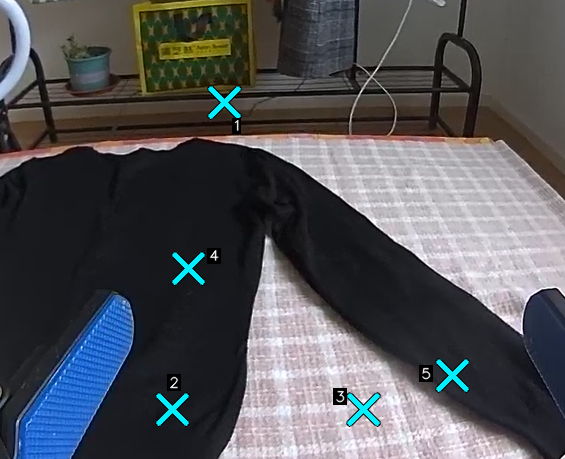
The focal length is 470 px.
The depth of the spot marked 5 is 0.40 m.
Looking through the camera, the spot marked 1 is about 1.59 m away.
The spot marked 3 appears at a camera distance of 0.38 m.
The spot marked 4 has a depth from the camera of 0.53 m.
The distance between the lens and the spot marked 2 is 0.38 m.
